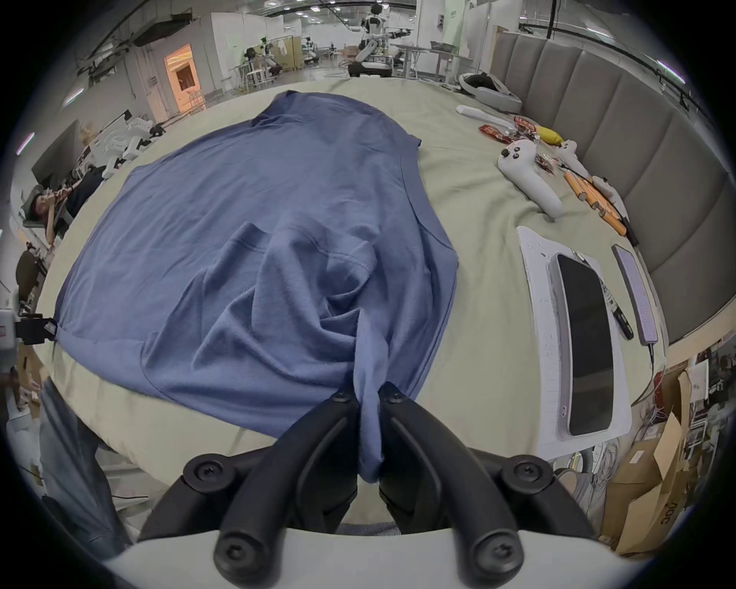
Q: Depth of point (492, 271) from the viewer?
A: Approx. 15.6 cm
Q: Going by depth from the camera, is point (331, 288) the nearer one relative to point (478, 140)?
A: Yes
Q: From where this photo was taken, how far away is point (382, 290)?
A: Approx. 14.4 cm
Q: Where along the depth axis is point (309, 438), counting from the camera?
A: Approx. 6.2 cm
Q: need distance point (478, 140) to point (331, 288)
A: Approx. 35.9 cm
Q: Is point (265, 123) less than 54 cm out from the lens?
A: Yes
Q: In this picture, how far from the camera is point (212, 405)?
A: Approx. 10.7 cm
